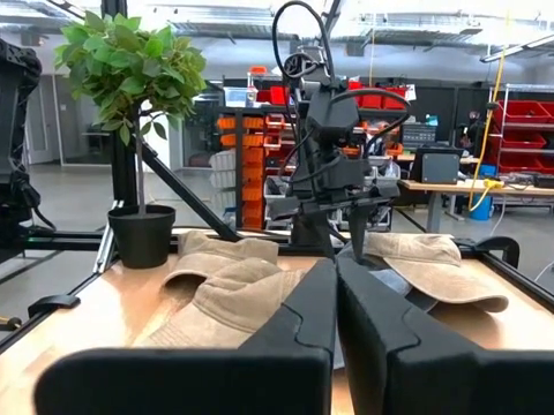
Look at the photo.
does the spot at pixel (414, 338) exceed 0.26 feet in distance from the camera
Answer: no
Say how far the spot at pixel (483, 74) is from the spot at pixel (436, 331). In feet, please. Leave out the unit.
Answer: 18.9
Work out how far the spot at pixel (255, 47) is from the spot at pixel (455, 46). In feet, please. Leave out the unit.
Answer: 8.7
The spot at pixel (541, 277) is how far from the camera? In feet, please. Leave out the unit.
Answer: 8.6
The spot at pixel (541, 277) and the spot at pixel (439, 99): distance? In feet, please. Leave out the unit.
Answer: 8.5
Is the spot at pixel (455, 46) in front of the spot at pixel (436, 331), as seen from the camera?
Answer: no
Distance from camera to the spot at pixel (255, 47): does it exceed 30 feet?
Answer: no
